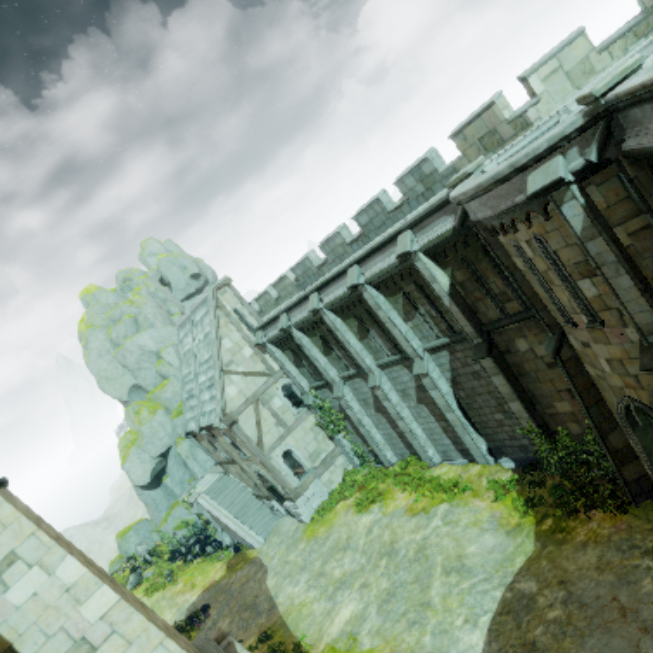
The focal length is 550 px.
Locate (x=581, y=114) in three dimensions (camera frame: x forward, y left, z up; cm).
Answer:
(947, -445, 366)

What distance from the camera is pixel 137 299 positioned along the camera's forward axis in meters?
47.1

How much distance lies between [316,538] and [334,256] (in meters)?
14.6

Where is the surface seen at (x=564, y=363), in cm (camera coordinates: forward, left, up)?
(1464, -650, -103)

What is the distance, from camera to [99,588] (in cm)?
974

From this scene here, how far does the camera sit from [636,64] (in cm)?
875

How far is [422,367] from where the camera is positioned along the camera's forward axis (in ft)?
71.9

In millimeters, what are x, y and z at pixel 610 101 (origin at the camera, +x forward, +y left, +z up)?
(8758, -4591, 3613)

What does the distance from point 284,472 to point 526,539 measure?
632 inches

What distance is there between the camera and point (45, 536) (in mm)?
9683

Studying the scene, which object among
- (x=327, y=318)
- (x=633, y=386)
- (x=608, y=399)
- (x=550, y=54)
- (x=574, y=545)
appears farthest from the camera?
(x=327, y=318)

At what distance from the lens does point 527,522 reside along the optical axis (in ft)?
59.0

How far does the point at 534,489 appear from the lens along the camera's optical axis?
63.1 ft

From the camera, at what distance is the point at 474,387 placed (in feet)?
69.2

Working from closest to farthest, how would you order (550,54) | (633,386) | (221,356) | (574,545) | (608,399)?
(633,386), (608,399), (574,545), (550,54), (221,356)

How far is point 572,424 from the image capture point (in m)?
18.3

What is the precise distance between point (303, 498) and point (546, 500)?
15.4 m

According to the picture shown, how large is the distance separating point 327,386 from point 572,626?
18356 mm

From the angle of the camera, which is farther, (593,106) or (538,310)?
(538,310)

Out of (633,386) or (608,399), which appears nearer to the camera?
(633,386)

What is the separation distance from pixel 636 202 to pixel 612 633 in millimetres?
9999

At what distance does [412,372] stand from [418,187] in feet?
25.2

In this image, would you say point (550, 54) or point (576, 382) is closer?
point (576, 382)
